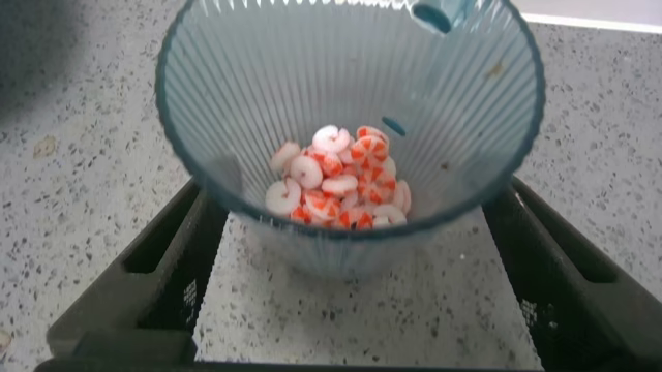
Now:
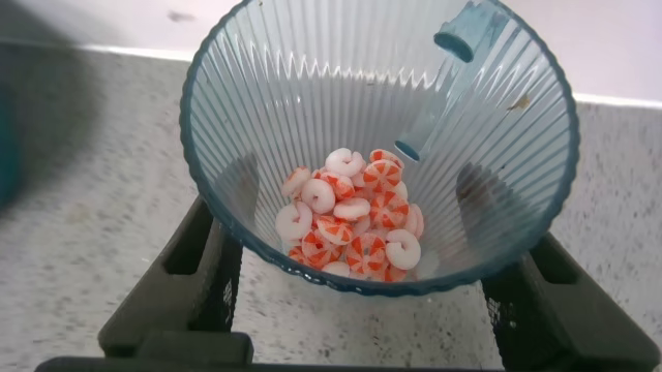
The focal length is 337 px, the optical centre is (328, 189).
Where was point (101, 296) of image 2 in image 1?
[65, 238]
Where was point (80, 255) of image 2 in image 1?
[44, 192]
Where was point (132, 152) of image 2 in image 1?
[114, 82]
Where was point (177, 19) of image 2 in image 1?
out of view
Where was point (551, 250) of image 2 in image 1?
on the gripper
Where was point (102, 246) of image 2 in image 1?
[71, 183]
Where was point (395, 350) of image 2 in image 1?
[419, 315]
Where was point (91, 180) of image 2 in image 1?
[64, 111]
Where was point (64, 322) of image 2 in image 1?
[19, 267]
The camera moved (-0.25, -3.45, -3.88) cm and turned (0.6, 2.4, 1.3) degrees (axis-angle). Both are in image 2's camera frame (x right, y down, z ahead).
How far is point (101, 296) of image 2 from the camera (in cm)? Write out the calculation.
Same point in image 1: (65, 238)
Lens distortion: small
With the camera's turn undone = (65, 238) rotated by (-0.6, -2.4, -1.3) degrees = (42, 250)
Shift in x = 42 − 101 = -59 px
Pixels from centre = 42 − 328 = -286 px
Depth = (focal length × move right − pixels from centre × move ahead) ÷ shift = (337 × (-0.25) − (-286) × (-3.88)) ÷ (-59) = (-84.25 − 1109.68) ÷ (-59) = -1193.93 ÷ (-59) = 20.2 cm
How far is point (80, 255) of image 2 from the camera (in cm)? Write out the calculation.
Same point in image 1: (44, 192)
Lens distortion: small
With the camera's turn undone = (44, 192) rotated by (-0.6, -2.4, -1.3) degrees = (19, 203)
Shift in x = 19 − 80 = -61 px
Pixels from centre = 19 − 328 = -309 px
Depth = (focal length × move right − pixels from centre × move ahead) ÷ shift = (337 × (-0.25) − (-309) × (-3.88)) ÷ (-61) = (-84.25 − 1198.92) ÷ (-61) = -1283.17 ÷ (-61) = 21.0 cm
